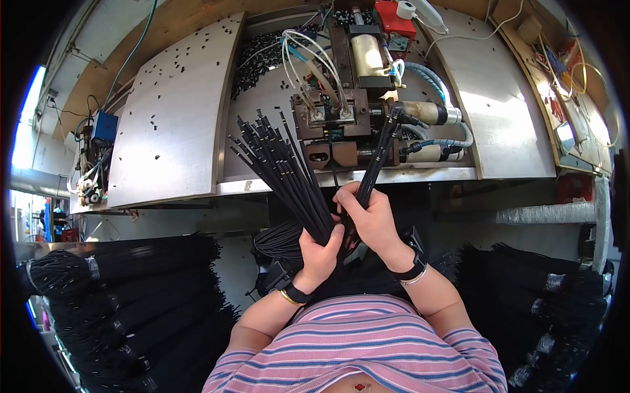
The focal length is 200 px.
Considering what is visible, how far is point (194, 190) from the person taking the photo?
340mm

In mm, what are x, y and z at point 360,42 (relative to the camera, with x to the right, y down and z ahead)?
(65, -258, 247)

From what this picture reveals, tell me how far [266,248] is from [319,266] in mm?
221

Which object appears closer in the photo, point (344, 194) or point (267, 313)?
point (344, 194)

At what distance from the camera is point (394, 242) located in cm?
27.5

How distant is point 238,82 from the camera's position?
468 millimetres

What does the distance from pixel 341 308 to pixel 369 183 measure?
24.2 cm

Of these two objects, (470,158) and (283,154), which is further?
(470,158)

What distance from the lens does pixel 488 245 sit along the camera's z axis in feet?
3.006

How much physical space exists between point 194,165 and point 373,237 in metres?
0.358

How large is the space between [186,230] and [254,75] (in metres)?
1.052

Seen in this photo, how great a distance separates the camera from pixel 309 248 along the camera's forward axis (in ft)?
1.035

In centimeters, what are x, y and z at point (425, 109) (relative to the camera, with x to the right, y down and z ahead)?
(15.6, -13.5, 24.6)

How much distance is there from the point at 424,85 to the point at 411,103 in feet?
0.895

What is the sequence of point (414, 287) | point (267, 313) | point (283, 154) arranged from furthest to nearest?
1. point (267, 313)
2. point (414, 287)
3. point (283, 154)

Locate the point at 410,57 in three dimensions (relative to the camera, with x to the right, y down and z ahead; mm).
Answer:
(266, -423, 436)

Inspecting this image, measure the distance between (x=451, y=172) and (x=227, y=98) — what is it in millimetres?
492

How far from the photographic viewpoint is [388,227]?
0.274 meters

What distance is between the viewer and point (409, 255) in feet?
0.915

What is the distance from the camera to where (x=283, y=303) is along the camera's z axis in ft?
1.117

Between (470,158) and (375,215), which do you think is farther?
(470,158)

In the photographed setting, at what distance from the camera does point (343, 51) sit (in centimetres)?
28.9

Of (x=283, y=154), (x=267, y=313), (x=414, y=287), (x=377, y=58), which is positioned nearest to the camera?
(x=283, y=154)
